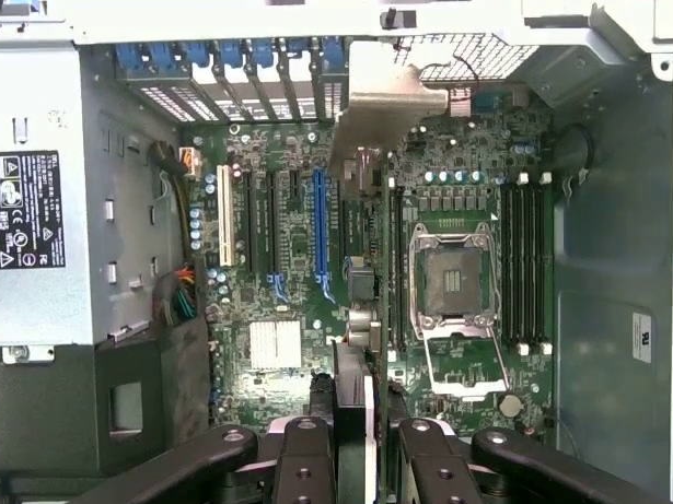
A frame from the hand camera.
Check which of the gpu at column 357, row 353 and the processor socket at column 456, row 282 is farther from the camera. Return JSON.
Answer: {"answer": "processor socket"}
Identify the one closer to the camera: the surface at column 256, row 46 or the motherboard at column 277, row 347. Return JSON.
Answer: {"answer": "surface at column 256, row 46"}
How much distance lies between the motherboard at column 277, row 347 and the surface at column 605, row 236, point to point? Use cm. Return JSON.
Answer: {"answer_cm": 27.2}
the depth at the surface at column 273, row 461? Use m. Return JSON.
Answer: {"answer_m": 0.096}
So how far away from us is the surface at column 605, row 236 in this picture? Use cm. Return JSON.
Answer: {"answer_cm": 30.8}
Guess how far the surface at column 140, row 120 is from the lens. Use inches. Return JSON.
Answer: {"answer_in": 12.1}
